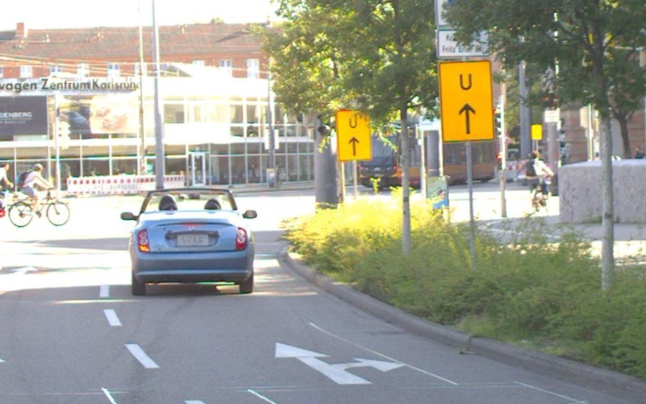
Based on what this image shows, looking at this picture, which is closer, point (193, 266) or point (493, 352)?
point (493, 352)

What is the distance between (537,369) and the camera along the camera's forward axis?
20.1 m

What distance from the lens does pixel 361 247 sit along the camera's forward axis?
1374 inches

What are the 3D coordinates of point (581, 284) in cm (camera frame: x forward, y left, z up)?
(2220, -233, -73)

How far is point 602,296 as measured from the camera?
64.5ft

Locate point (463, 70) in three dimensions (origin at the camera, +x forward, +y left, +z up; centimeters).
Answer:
(2716, -154, 145)

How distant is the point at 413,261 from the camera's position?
2880 centimetres

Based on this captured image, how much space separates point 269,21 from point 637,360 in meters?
26.9

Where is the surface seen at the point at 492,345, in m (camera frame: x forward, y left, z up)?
(22.26, -1.53, -1.29)

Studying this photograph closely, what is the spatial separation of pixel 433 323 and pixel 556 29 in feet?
17.4

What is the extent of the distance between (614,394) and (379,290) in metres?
12.9

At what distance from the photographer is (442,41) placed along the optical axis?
107 feet

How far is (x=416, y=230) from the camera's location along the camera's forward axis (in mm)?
35754

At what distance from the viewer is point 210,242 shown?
31.9 metres

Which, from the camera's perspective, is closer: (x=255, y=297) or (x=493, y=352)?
(x=493, y=352)

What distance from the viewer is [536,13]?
66.9 feet

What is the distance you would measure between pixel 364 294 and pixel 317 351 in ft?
29.3

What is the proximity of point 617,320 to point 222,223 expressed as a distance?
13.2m

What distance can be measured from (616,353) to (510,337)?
130 inches

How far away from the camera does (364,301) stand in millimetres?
30427

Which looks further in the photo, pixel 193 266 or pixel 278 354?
pixel 193 266
